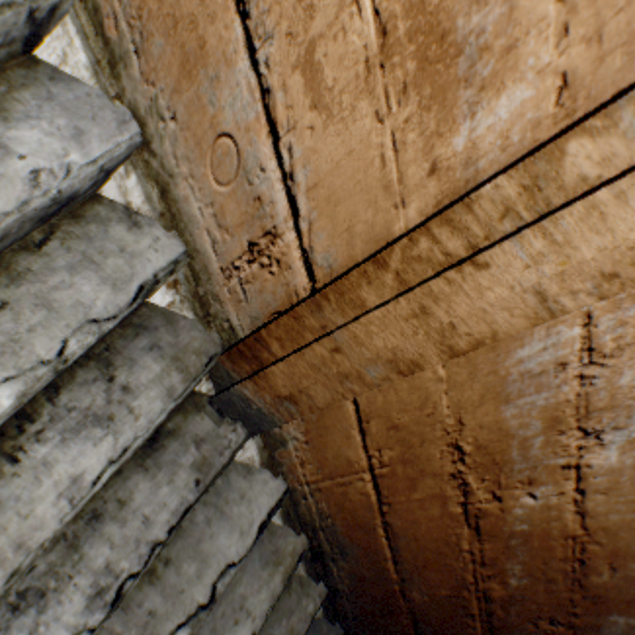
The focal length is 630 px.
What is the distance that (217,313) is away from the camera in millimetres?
1623

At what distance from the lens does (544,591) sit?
164 cm

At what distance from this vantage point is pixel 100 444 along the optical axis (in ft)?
4.64

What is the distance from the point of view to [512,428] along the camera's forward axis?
1.33 m

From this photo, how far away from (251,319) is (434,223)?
645 millimetres

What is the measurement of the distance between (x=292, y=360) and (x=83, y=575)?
2.28 ft

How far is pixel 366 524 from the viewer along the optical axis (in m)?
1.91

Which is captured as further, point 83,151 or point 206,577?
point 206,577

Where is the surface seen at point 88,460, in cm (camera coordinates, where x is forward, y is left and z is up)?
(139, 50, -31)

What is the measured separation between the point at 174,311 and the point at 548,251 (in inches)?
39.1

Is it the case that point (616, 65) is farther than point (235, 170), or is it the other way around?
point (235, 170)

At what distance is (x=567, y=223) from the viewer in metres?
0.91

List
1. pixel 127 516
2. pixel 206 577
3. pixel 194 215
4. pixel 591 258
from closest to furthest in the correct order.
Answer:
pixel 591 258 → pixel 194 215 → pixel 127 516 → pixel 206 577

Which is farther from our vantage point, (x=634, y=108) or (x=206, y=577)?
(x=206, y=577)

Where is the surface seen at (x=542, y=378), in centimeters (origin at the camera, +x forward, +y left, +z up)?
(120, -43, -11)

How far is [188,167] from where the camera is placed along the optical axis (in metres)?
1.34

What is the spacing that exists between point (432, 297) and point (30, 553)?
0.96 metres

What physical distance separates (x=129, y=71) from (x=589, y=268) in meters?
0.95

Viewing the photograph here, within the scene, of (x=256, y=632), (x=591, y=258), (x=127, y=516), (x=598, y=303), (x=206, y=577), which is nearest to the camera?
(x=591, y=258)

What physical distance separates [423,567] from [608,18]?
5.21 feet

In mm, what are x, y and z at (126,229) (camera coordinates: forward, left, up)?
(1427, 438, 203)

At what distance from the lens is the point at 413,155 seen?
3.42 feet

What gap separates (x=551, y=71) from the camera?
851mm
